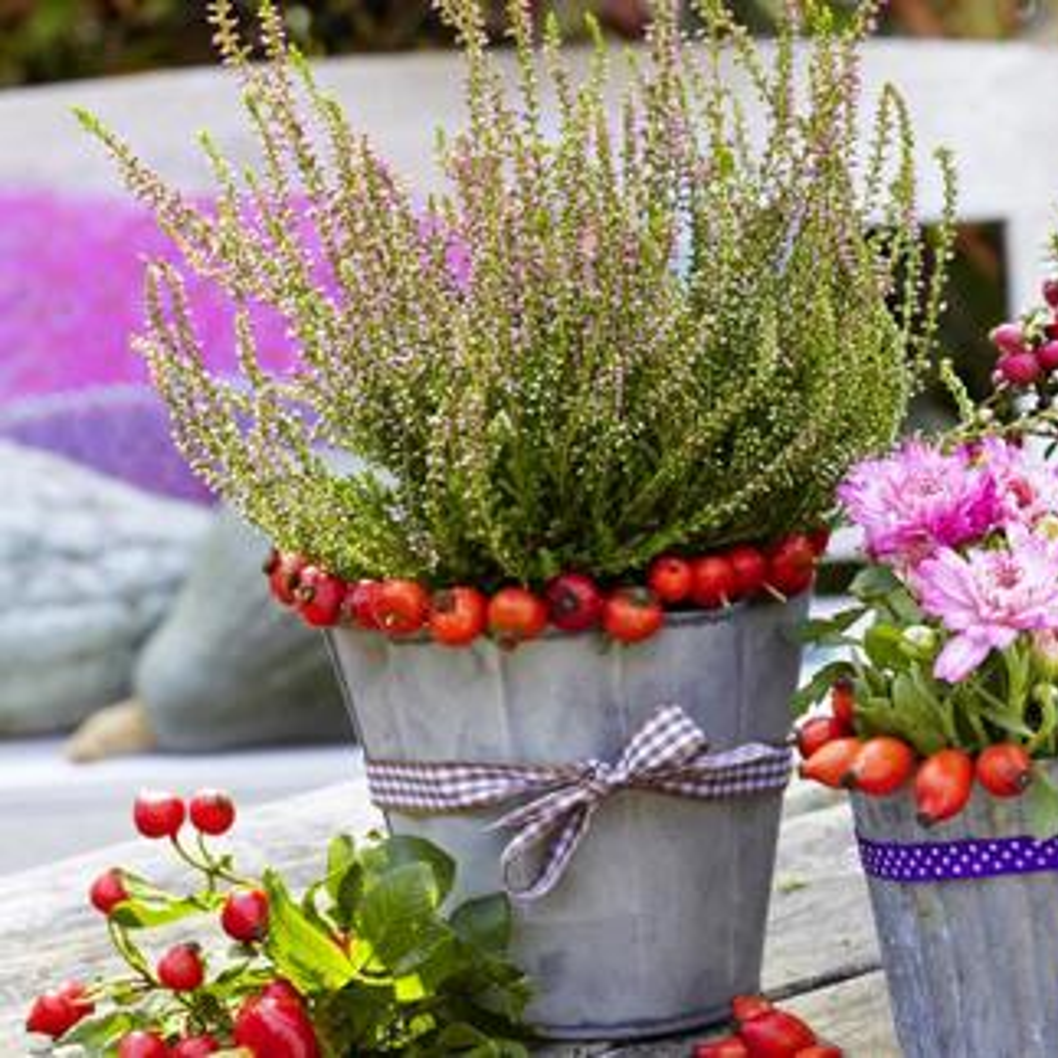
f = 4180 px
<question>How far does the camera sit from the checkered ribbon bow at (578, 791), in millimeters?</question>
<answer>around 1071 mm</answer>
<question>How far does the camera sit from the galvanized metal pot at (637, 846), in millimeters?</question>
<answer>around 1092 mm</answer>
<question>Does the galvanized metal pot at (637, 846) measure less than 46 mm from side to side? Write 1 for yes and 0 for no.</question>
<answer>0</answer>
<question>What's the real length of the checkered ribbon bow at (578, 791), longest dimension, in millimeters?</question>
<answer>around 105 mm</answer>
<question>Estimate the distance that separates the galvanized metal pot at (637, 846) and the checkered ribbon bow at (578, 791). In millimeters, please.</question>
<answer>around 29 mm</answer>
